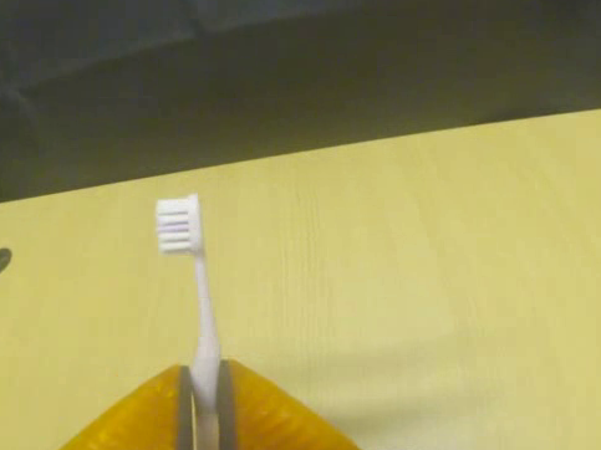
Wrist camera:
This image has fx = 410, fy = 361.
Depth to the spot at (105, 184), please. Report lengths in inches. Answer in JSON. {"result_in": 25.0}
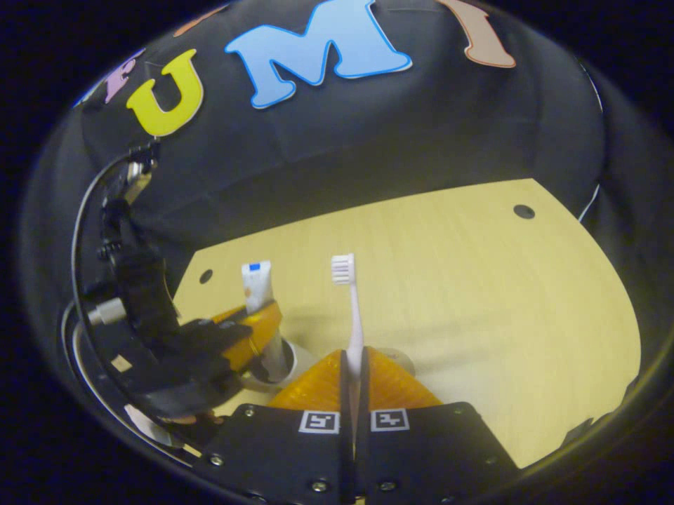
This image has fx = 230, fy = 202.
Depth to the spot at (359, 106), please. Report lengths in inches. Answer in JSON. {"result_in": 16.8}
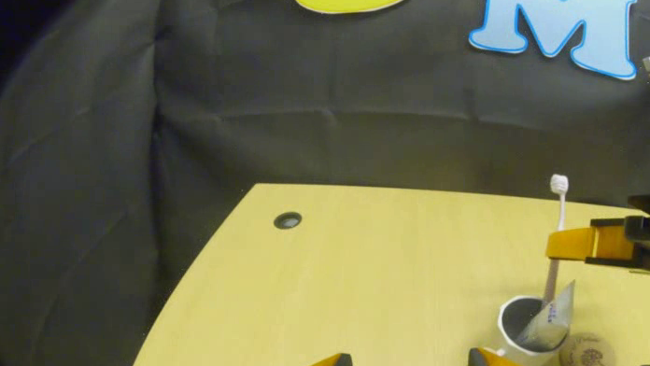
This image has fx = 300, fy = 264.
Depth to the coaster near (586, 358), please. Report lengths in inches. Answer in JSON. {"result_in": 7.8}
